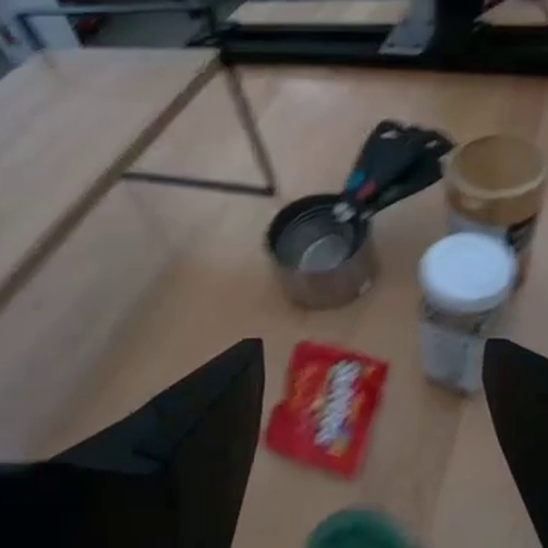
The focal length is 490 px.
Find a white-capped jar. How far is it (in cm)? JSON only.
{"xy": [468, 265], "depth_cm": 25.1}
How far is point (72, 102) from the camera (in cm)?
36.3
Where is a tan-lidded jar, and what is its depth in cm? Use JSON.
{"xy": [495, 168], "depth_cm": 30.8}
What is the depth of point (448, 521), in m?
0.28
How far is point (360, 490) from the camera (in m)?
0.30
